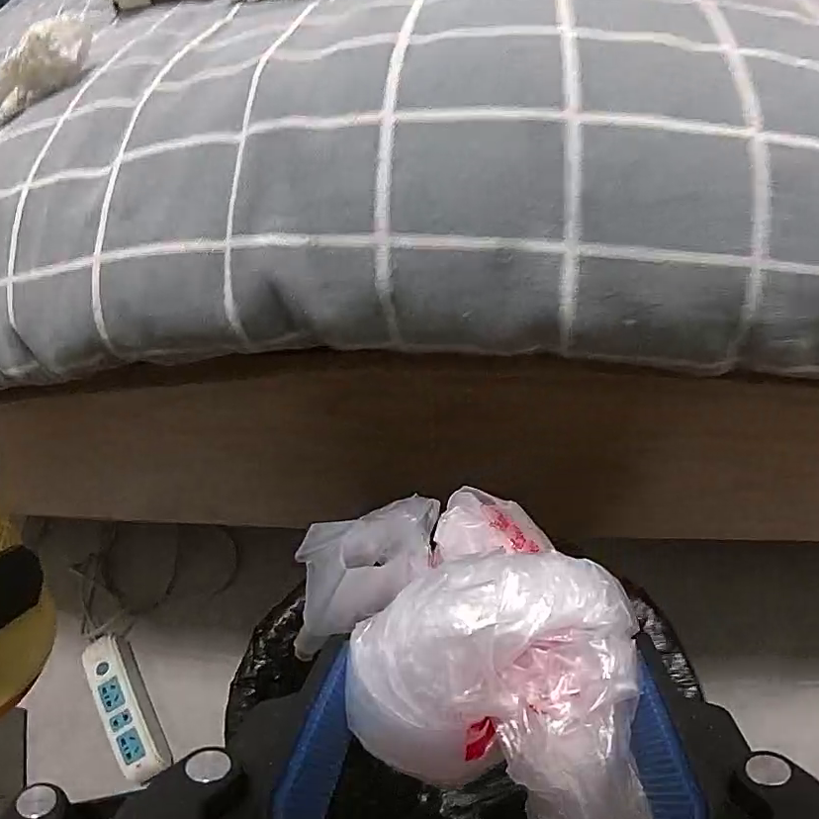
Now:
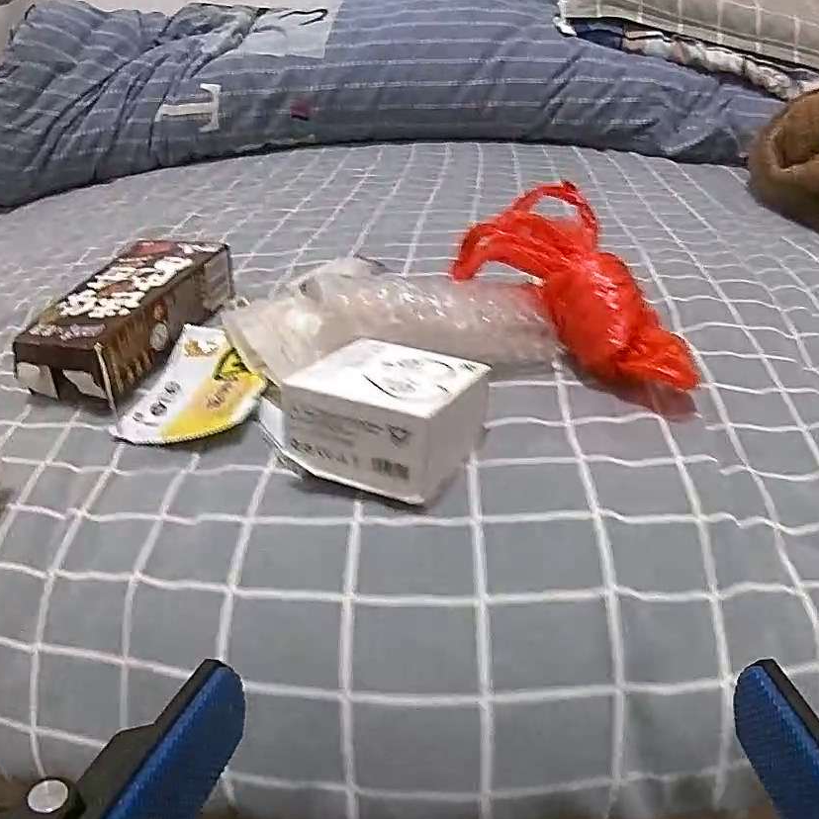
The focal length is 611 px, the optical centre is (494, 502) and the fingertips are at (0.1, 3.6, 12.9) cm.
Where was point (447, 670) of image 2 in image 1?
[706, 103]
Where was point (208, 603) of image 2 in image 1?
[370, 55]
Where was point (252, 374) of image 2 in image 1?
out of view
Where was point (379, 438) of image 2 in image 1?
out of view
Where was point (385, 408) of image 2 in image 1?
out of view
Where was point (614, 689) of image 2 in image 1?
out of view
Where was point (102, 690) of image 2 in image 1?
[207, 176]
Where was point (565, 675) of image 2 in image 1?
out of view
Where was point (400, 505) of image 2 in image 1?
out of view
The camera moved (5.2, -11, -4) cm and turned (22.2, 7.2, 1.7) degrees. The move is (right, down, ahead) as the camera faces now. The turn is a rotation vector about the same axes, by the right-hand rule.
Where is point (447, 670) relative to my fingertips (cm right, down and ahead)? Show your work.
In image 1: (706, 103)
Lens distortion: too large to triangulate
Estimated depth ≈ 21.0 cm
Right of the camera ≈ -1.7 cm
Down from the camera ≈ 5.9 cm
From the fingertips = (right, down, depth) - fingertips = (-1.7, 5.9, 21.0) - (0.1, 3.6, 12.9) = (-1.8, 2.3, 8.1) cm
If I closed now, would that point be between the fingertips? no
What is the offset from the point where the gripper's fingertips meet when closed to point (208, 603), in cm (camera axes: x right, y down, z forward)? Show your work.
In image 1: (370, 55)
Lens distortion: too large to triangulate
Estimated depth ≈ 22.1 cm
Right of the camera ≈ -11.4 cm
Down from the camera ≈ 4.0 cm
From the fingertips = (right, down, depth) - fingertips = (-11.4, 4.0, 22.1) - (0.1, 3.6, 12.9) = (-11.5, 0.4, 9.2) cm
If I closed now, would that point be between the fingertips? no
